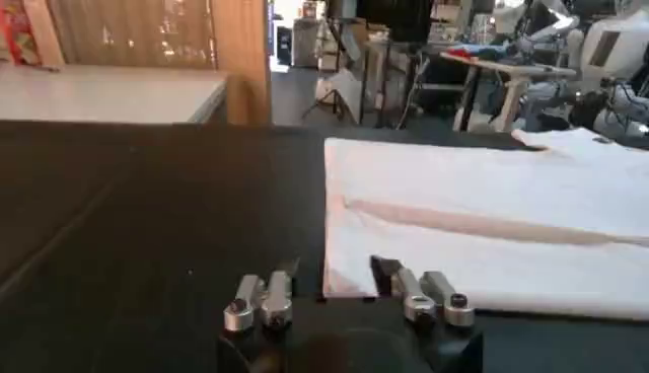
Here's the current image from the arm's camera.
Is the surface at (579,36) nearer than 300 centimeters to the camera or not? (Y/N)
Y
I wonder if the surface at (191,341) is further away from the camera than the surface at (321,179). (Y/N)
N
What's the spatial distance between the surface at (191,341) and the surface at (321,179) in centimeters?
25.6
The surface at (504,192) to the surface at (621,59), how far in centimeters?
190.5
